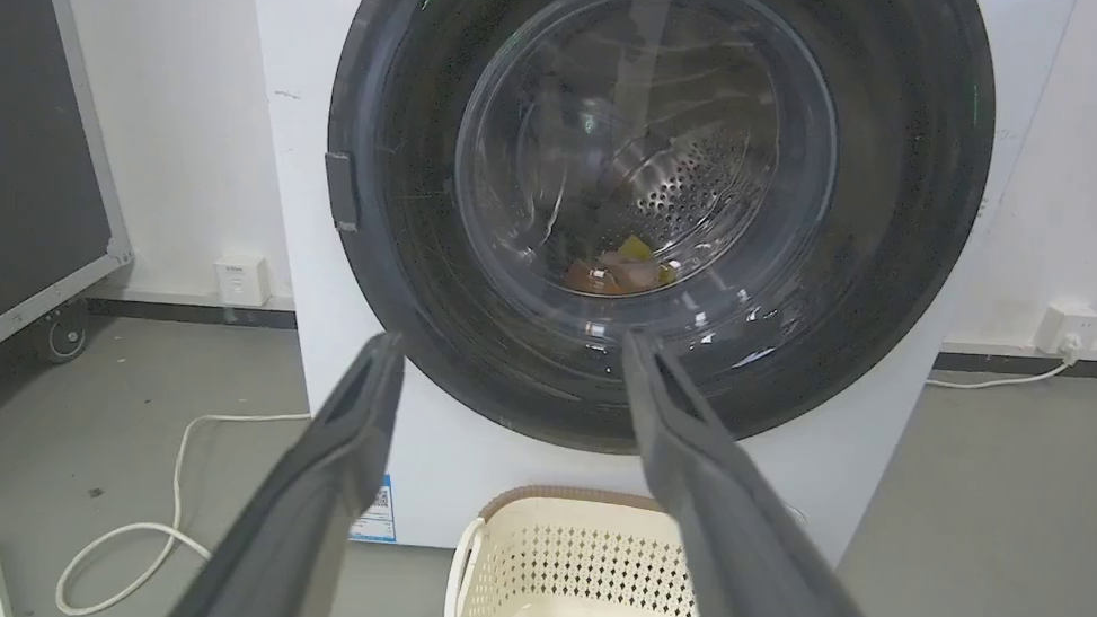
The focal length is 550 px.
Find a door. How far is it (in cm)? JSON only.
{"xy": [912, 148], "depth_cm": 40.0}
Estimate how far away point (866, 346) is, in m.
0.46
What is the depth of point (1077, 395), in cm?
104.8
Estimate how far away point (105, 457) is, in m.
0.83
